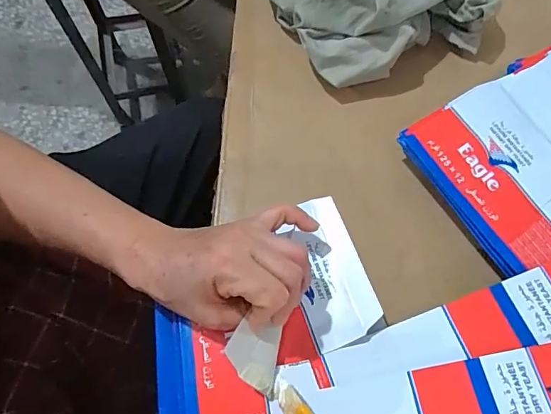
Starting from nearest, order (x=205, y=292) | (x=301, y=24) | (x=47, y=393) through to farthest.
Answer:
(x=205, y=292) → (x=47, y=393) → (x=301, y=24)

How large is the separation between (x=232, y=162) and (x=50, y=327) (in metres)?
0.209

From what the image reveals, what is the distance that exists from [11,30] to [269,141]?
4.204 feet

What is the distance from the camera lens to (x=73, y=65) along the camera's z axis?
1335 millimetres

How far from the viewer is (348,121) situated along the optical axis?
42.7 cm

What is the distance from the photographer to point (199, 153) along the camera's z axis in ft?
1.475

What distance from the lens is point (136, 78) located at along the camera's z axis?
1299mm

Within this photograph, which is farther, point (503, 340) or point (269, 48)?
point (269, 48)

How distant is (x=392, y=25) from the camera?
39.9 centimetres

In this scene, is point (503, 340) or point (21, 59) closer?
point (503, 340)

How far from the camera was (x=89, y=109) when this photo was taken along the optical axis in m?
1.302

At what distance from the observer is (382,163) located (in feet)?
1.329

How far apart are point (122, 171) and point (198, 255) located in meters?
0.217

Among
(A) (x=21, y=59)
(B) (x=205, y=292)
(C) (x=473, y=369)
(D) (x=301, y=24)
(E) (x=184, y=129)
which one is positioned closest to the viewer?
(B) (x=205, y=292)

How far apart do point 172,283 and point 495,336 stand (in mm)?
230

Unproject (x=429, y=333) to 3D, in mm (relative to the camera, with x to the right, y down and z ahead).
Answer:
(113, 92, 310)

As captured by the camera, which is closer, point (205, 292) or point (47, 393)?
point (205, 292)

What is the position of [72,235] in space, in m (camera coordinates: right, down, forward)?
(-0.139, 0.020, 0.311)

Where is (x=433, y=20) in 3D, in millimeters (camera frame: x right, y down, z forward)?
(169, -199, 458)

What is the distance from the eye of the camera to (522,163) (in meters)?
0.363

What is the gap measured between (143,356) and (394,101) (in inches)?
14.11

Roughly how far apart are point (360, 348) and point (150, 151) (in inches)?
11.07

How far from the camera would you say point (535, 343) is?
30.4cm
